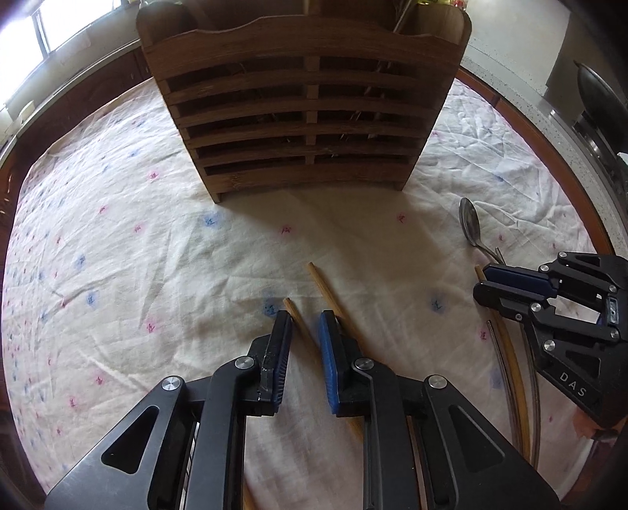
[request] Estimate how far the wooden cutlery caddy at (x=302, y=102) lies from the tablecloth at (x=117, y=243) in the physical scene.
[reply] About 6.4 inches, straight-line.
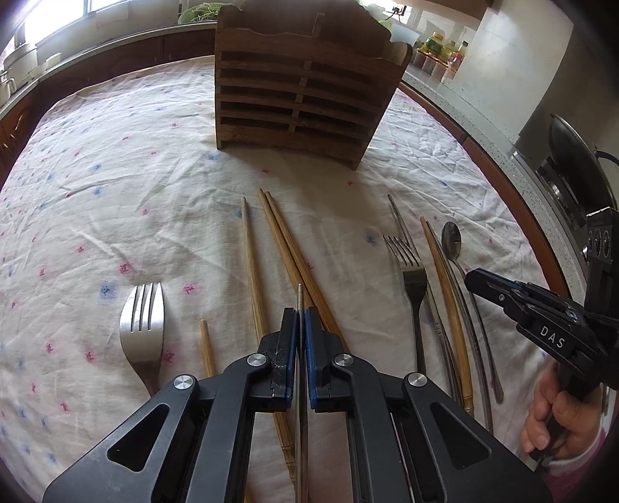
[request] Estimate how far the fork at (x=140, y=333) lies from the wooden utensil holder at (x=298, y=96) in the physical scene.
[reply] About 7.8 inches, straight-line.
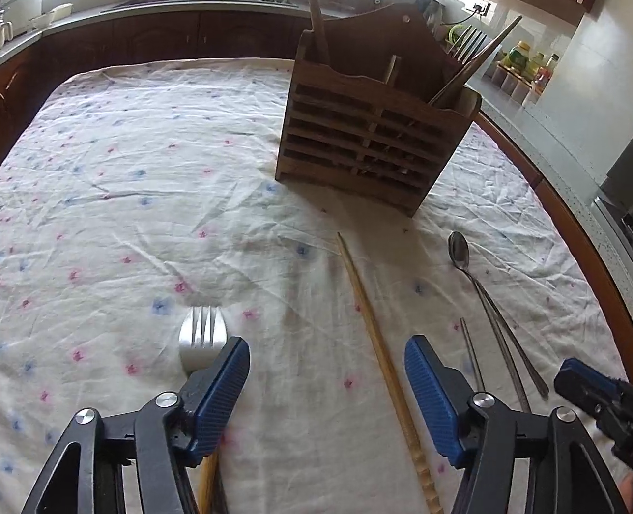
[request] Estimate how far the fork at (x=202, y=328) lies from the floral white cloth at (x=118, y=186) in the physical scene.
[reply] About 6.5 inches, straight-line.
